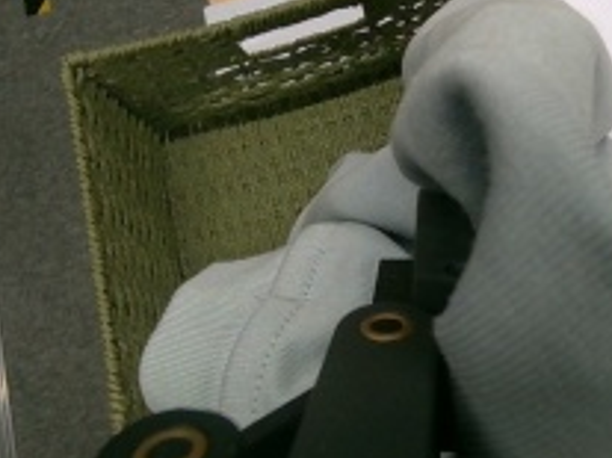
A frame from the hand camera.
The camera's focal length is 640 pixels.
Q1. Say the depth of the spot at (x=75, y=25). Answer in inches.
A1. about 51.0 in

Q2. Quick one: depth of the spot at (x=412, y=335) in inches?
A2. about 3.1 in

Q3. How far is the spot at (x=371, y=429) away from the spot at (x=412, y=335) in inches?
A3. about 0.7 in

